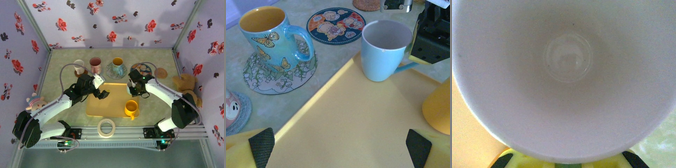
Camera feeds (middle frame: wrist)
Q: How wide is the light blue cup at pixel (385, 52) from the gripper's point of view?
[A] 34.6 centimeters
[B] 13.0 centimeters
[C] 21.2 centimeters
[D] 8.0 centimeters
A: [D] 8.0 centimeters
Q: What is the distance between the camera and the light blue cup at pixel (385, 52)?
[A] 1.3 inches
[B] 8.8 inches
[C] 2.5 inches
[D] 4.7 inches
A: [B] 8.8 inches
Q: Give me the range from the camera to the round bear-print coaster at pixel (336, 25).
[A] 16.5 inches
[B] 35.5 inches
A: [A] 16.5 inches
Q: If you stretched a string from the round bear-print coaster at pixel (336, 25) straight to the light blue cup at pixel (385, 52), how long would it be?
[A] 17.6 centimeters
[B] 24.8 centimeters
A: [B] 24.8 centimeters
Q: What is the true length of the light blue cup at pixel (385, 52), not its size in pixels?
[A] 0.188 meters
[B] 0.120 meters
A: [B] 0.120 meters
